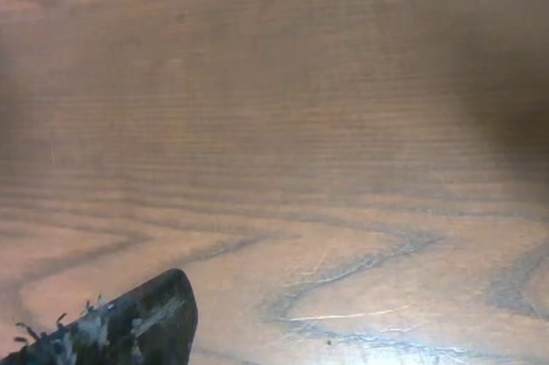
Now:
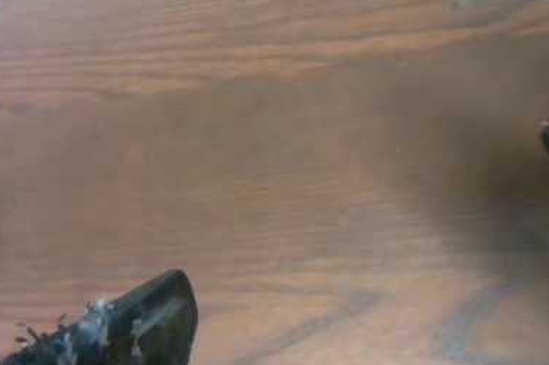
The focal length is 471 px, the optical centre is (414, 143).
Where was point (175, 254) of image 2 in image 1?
[222, 176]
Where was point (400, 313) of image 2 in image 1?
[459, 258]
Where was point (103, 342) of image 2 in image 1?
on the gripper
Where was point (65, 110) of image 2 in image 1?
[97, 8]
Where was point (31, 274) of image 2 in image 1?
[76, 183]
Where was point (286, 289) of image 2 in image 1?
[340, 222]
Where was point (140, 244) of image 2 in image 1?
[186, 162]
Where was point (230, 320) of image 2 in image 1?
[282, 249]
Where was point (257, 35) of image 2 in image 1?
out of view
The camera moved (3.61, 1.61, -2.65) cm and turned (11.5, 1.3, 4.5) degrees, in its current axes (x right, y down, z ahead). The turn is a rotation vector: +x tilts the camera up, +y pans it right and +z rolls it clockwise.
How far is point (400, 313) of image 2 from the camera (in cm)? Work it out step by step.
Same point in image 1: (459, 258)
Lens distortion: small
Corrected for the turn = (459, 258) rotated by (-11.5, -1.3, -4.5) degrees = (464, 360)
Disparity in x = 464 − 400 = 64 px
Pixels from centre = 464 − 414 = 50 px
Depth = (focal length × move right − pixels from centre × move ahead) ÷ disparity = (471 × 3.61 − 50 × (-2.65)) ÷ 64 = (1700.31 − (-132.5)) ÷ 64 = 1832.81 ÷ 64 = 28.6 cm
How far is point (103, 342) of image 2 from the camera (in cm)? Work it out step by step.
Same point in image 1: it moves with the camera, so can't triangulate
Depth ≈ 6.9 cm
